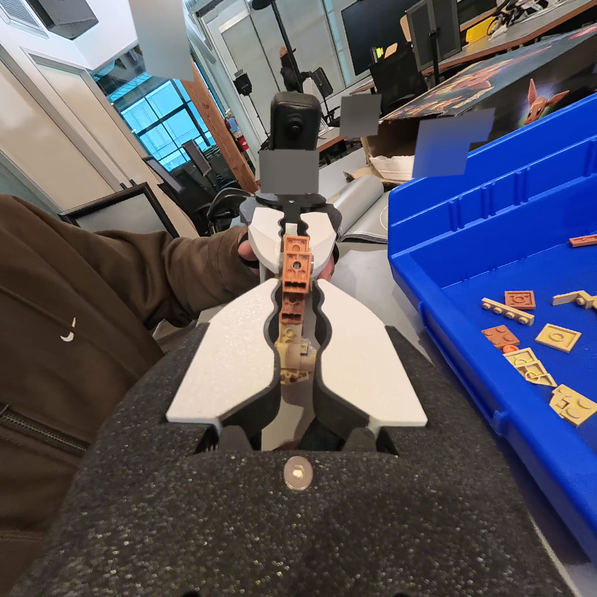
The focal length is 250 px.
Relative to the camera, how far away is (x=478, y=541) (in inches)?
1.66

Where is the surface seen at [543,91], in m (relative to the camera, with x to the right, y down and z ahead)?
(0.355, -0.299, 0.363)

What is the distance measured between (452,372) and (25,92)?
3698 mm

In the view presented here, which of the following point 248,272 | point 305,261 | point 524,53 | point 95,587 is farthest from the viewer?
point 524,53

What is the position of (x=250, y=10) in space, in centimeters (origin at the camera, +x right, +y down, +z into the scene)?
(-89.5, -532.4, 463.4)

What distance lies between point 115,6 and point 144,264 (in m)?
4.478

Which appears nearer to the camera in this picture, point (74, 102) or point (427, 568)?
point (427, 568)

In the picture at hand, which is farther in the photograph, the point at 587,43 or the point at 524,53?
the point at 524,53

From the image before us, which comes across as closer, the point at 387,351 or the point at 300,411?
the point at 387,351

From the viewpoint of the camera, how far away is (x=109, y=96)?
3.726 meters

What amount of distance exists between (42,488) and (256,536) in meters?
0.248

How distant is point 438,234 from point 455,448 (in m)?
0.186

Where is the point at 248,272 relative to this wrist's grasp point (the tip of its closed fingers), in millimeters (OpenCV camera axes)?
(-65, -25, 183)

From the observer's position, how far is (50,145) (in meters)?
2.202

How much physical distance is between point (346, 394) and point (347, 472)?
22 millimetres

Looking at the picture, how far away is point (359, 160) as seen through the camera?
666mm

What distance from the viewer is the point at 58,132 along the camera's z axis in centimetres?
233.6

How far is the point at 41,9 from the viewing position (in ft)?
8.334

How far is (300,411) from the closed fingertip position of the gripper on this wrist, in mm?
115

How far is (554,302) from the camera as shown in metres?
0.173

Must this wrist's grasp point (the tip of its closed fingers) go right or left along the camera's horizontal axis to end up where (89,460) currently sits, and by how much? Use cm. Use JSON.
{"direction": "left", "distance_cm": 4.5}

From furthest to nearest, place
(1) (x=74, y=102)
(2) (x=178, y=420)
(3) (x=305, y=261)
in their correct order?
(1) (x=74, y=102) → (3) (x=305, y=261) → (2) (x=178, y=420)

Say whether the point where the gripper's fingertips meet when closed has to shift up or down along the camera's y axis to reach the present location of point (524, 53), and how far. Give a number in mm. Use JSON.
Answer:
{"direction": "up", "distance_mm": 404}

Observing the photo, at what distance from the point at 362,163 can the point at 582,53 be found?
1.219ft

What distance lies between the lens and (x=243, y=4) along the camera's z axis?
14.960 ft

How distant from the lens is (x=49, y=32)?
265.2cm

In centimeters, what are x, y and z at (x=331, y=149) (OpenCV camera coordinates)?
(23.6, -107.1, 180.3)
